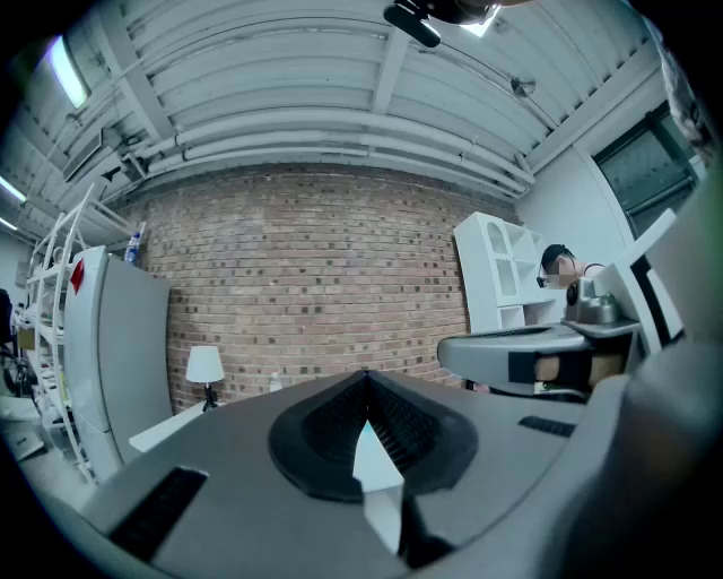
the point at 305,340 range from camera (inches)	36.9
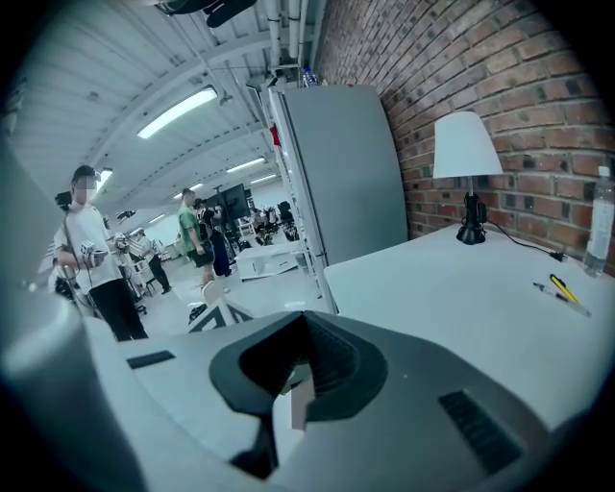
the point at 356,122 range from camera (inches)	21.8
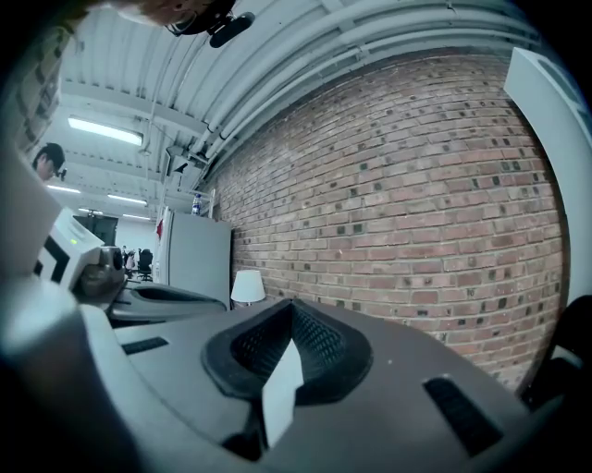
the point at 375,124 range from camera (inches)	22.3
